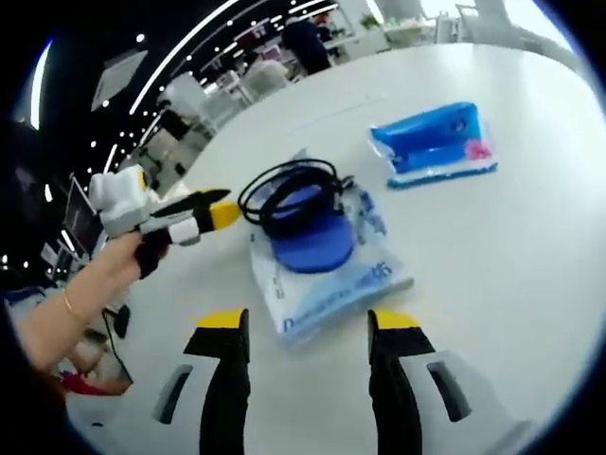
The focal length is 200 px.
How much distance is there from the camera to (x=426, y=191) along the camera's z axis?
16.1 centimetres

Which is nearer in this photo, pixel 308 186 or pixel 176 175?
pixel 308 186

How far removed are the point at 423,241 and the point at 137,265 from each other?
30.2cm

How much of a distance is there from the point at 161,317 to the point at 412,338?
1.177 feet

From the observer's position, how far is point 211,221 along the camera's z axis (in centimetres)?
18.8

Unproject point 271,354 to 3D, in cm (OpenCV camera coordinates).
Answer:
(-3.0, 11.0, 14.2)

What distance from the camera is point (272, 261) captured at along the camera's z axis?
191 mm

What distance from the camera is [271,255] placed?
0.646 feet

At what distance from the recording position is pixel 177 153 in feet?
12.131

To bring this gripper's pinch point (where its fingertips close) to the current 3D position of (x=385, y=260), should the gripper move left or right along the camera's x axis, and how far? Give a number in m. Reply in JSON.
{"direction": "right", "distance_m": 0.044}

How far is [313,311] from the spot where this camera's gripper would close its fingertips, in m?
0.009

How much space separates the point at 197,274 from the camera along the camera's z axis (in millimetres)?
257

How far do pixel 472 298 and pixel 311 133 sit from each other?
1.118 feet

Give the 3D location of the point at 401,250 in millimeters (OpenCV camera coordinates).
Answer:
(74, 22, 145)

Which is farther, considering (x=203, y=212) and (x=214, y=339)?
(x=203, y=212)

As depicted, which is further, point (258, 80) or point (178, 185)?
point (258, 80)

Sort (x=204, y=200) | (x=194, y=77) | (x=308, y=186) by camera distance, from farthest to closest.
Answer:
(x=194, y=77)
(x=204, y=200)
(x=308, y=186)

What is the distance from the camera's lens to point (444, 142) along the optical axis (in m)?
0.164

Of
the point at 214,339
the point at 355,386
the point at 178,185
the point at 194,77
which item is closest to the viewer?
the point at 214,339

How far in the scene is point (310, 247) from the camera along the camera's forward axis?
176 mm

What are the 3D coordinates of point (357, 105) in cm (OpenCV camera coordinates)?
(9.6, -22.5, 32.9)

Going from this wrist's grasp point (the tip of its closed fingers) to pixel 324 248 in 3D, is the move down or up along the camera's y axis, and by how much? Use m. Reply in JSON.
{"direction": "up", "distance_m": 0.034}

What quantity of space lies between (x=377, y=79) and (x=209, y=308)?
0.578 m

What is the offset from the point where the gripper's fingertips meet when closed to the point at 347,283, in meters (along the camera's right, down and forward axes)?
(0.018, -0.012, 0.010)

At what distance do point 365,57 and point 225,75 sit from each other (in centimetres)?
298.1

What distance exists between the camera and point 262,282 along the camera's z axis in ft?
0.569

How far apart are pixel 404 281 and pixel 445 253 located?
0.150ft
